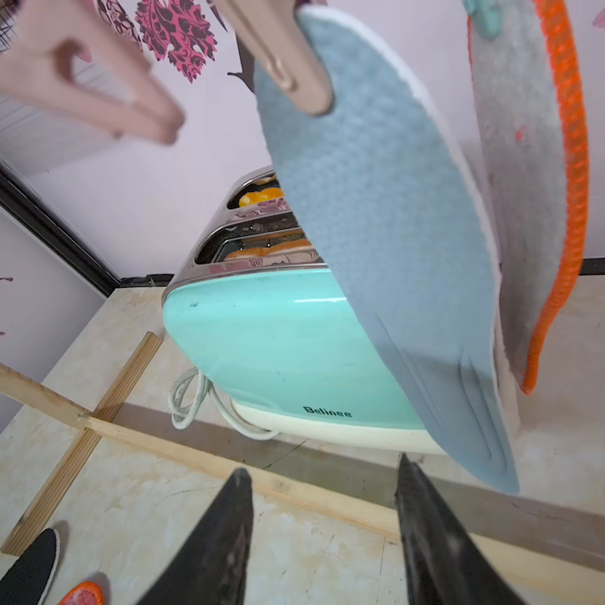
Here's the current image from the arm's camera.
Question: How far must you still advance to be level with the beige clothespin near column 269, row 49? A rough figure will do.
Answer: Roughly 3 centimetres ahead of the tips.

Question: Which way, up or down in its own camera frame, should the end effector shift to point directly at the beige clothespin near column 269, row 49?
Answer: Head up to aim at the beige clothespin near column 269, row 49.

Question: Looking at the gripper, is the beige clothespin near column 269, row 49 off to its left or its right?
Answer: I'd say left.

